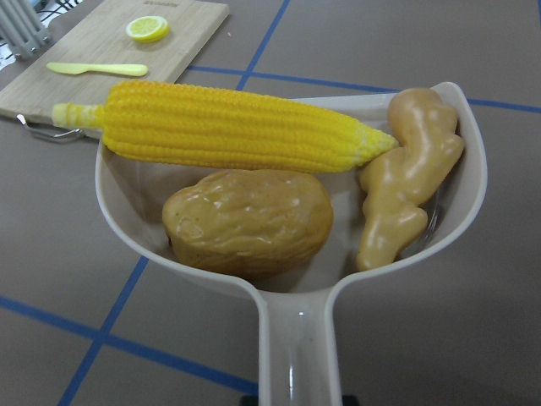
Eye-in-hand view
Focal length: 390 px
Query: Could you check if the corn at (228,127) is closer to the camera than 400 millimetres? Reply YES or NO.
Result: YES
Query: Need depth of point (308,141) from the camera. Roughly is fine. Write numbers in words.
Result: two hundred fifteen millimetres
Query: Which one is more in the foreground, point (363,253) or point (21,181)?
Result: point (363,253)
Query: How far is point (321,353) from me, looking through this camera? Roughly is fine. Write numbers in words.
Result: one hundred sixty-three millimetres
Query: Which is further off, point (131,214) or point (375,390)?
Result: point (375,390)
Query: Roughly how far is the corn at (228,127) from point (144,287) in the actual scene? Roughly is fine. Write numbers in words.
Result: two hundred twenty-six millimetres
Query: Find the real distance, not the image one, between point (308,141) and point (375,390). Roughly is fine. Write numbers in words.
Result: two hundred ten millimetres
